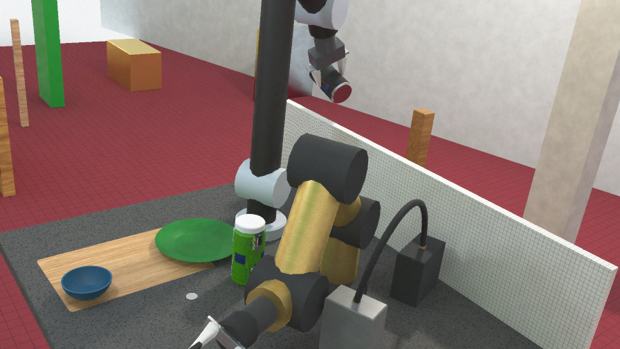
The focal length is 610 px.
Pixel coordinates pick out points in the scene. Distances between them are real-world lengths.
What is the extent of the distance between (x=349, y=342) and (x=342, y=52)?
79.6cm

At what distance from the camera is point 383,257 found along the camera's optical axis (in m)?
1.44

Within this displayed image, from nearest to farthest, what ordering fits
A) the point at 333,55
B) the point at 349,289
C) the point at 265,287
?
the point at 265,287 → the point at 349,289 → the point at 333,55

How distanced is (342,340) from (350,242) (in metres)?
0.21

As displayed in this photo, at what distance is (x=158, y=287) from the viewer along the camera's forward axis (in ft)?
4.09

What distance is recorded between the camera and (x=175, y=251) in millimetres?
1361

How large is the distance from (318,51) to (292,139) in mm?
301

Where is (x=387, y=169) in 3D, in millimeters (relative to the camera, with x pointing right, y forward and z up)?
(185, 1449, 11)

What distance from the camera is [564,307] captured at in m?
1.13

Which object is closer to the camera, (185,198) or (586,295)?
(586,295)

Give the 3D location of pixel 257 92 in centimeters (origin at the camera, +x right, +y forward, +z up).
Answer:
(-11.7, 134.2, 18.1)

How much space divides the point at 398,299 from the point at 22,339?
1.33 metres

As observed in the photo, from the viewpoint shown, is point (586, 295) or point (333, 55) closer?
point (586, 295)

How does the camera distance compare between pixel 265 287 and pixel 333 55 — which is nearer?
pixel 265 287

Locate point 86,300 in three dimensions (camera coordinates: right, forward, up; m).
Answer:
(-0.430, 1.172, -0.242)

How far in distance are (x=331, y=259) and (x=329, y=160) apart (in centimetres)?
28.7

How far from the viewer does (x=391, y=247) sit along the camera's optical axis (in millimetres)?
1485

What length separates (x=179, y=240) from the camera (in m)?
1.41

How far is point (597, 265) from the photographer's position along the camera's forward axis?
106.6cm

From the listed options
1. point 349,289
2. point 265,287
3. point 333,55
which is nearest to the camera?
point 265,287

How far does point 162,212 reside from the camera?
1533 millimetres

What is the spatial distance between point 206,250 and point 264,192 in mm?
185

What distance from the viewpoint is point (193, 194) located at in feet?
5.39
